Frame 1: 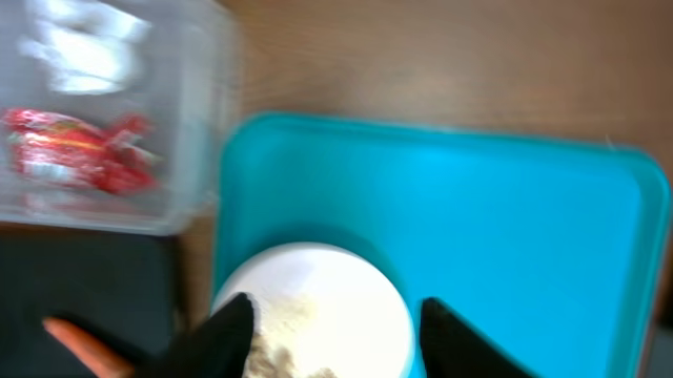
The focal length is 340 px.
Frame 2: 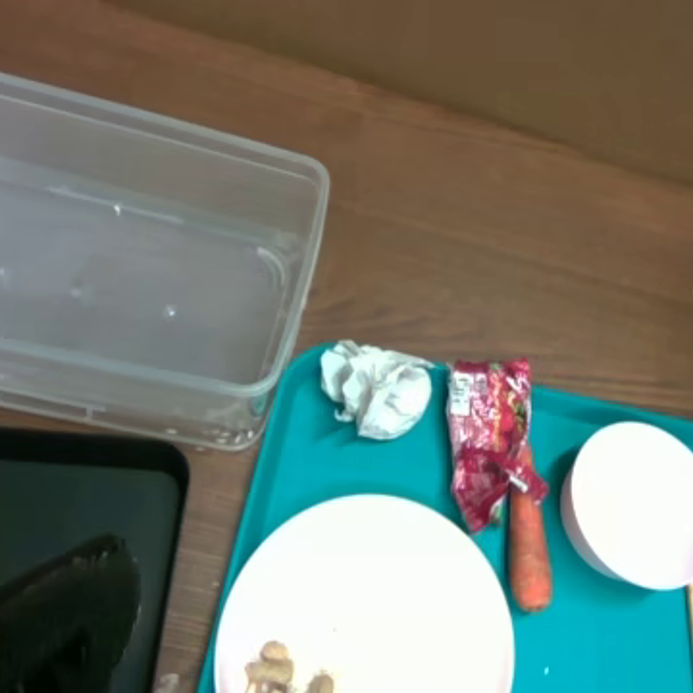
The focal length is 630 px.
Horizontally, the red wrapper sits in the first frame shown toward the left.
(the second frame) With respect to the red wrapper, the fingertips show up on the left side of the frame.
